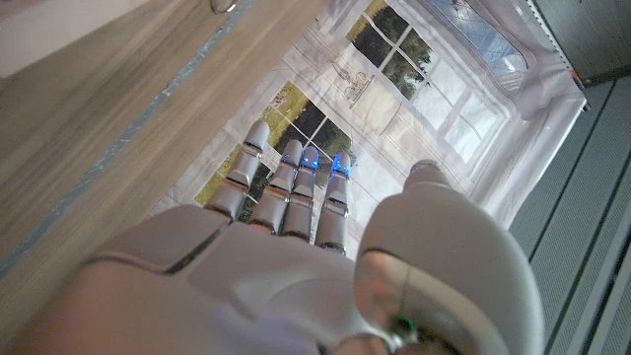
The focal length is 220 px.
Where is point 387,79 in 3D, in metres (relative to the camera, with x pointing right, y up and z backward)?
(0.188, 0.269, -0.601)

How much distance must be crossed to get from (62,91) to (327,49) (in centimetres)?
53.5

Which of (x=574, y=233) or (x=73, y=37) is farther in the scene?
(x=574, y=233)

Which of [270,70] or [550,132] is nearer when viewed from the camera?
[270,70]

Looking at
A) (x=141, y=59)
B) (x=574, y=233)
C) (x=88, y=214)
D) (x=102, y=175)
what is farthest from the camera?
(x=574, y=233)

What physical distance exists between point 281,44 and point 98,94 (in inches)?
14.93

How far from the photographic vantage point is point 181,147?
0.382m

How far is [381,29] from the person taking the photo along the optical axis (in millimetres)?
606

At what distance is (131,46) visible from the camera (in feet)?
0.559

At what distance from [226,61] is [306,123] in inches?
10.01

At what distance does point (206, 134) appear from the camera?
0.440m

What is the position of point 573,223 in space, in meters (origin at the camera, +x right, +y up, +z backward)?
(1.360, -0.188, -1.173)

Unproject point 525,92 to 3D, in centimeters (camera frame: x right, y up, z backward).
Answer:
(68.9, 28.7, -73.0)

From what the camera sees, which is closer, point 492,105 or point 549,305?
point 492,105

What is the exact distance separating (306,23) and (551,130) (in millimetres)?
879

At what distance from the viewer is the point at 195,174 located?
48.3cm

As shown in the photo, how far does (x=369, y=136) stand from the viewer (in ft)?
1.929

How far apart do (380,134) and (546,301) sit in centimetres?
120.4

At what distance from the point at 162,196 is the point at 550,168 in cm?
207.1

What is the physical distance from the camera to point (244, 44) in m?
0.329

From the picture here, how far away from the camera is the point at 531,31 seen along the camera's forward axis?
0.729 meters

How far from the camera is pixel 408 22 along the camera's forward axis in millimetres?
625

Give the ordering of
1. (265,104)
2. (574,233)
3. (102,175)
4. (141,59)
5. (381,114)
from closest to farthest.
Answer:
(141,59) < (102,175) < (265,104) < (381,114) < (574,233)
